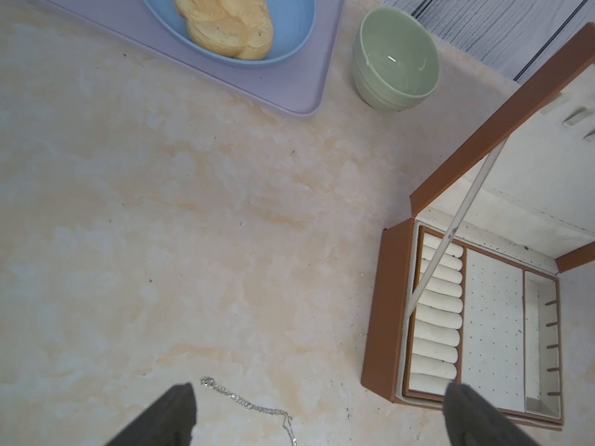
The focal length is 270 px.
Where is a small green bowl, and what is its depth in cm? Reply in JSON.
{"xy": [395, 67], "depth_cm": 36.4}
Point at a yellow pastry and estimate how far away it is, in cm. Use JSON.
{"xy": [226, 12], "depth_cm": 28.0}
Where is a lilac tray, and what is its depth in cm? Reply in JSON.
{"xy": [287, 86], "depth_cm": 32.6}
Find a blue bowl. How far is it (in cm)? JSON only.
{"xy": [295, 20], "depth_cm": 33.6}
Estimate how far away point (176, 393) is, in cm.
8.4
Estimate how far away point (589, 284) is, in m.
0.452
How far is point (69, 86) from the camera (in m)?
0.251
